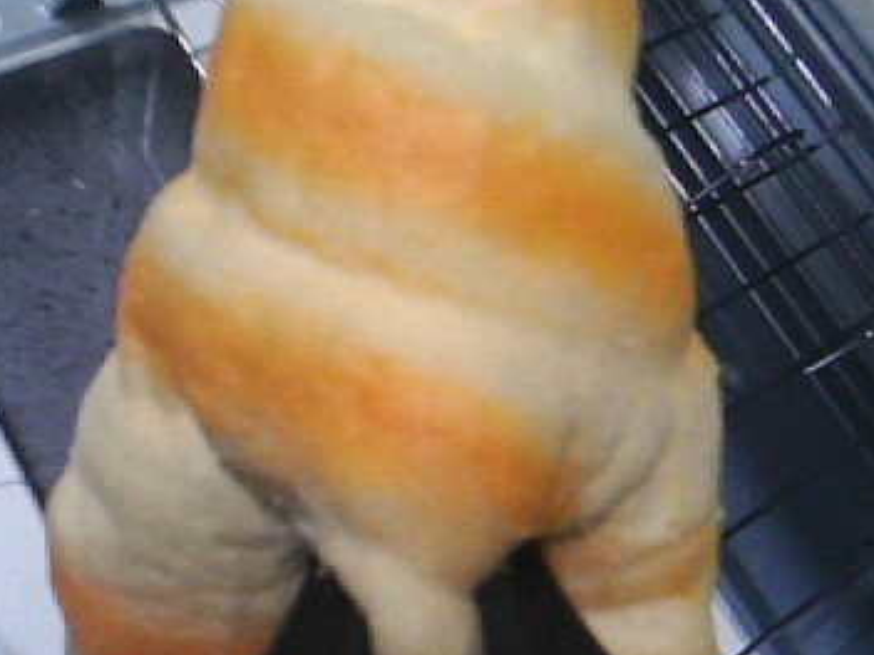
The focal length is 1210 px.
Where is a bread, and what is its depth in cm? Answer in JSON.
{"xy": [408, 353], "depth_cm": 10.4}
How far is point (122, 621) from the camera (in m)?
0.126
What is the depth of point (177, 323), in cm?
11.4
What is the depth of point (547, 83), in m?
0.115
